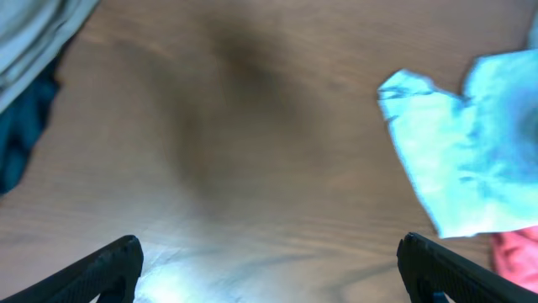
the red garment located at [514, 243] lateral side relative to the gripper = right
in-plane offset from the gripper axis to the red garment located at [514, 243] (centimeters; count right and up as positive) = [29.2, -16.9]
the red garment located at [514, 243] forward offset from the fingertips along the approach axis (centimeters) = 17.3
